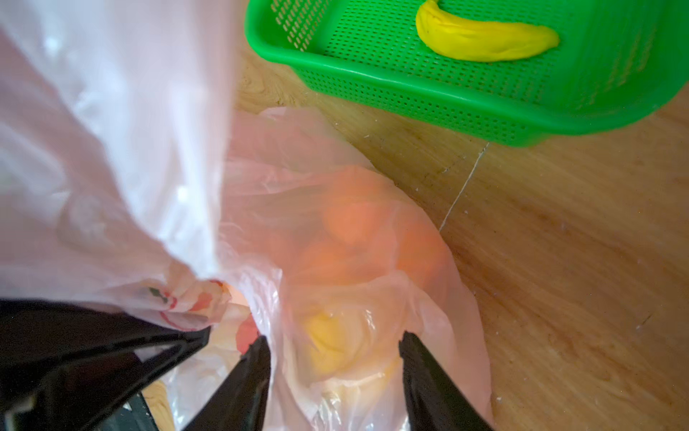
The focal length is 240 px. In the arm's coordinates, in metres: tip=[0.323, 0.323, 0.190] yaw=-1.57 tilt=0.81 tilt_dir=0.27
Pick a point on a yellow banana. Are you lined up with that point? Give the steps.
Yellow banana: pixel (484, 40)
Going straight down, the gripper lands at: (378, 310)
Offset right in the image ~ 0.132 m
Offset up in the image ~ 0.256 m
Image right, in the arm's axes = (cos(yaw), sin(yaw)) = (cos(-1.57), sin(-1.57)) = (0.001, -1.000)
Image up, in the arm's axes = (-sin(yaw), cos(yaw)) = (1.000, 0.001)
Move = offset right * image right + offset up * image up = 0.132 * (0.001, -1.000) + 0.256 * (1.000, 0.001) = (0.256, -0.132) m
Goal = tip + move = (0.323, 0.323) + (0.256, -0.132) = (0.579, 0.191) m
Length of the move = sqrt(0.256**2 + (-0.132)**2) = 0.288 m
Lined up (within 0.02 m)? 0.288 >= 0.02, so no
